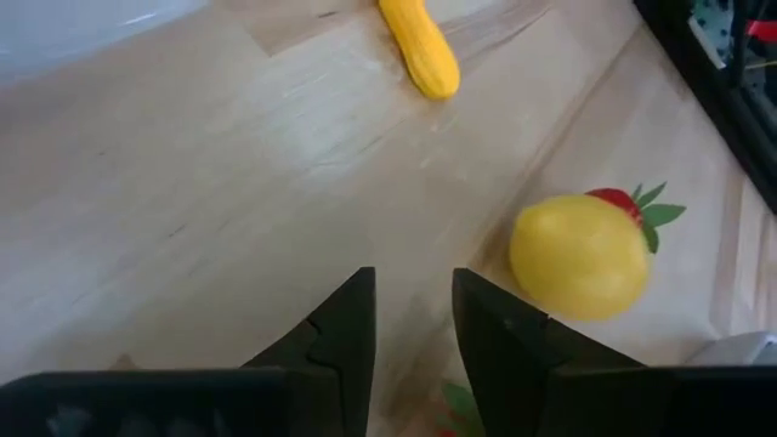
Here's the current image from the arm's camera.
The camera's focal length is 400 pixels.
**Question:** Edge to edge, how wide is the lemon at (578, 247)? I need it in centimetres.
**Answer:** Approximately 4.6 cm.

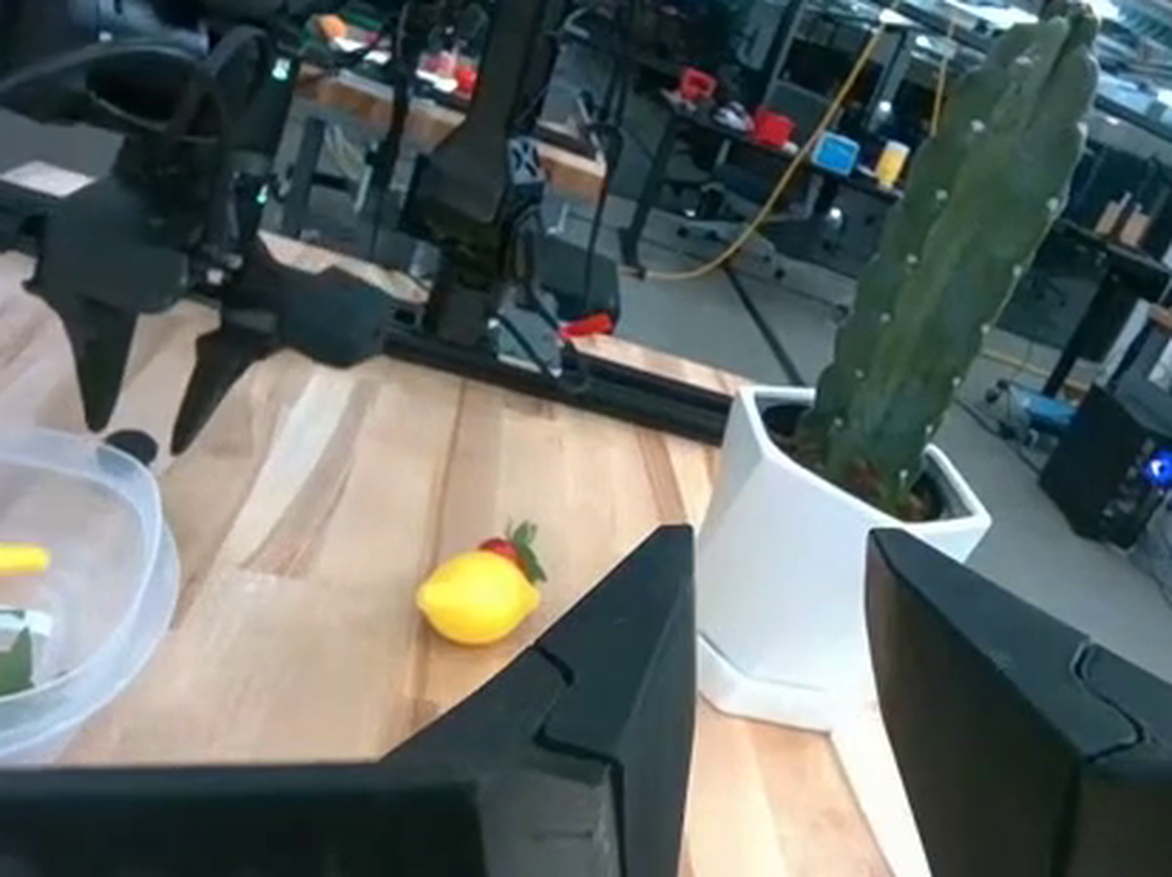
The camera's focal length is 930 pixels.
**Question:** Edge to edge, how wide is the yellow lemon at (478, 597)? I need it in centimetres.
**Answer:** Approximately 4.5 cm.

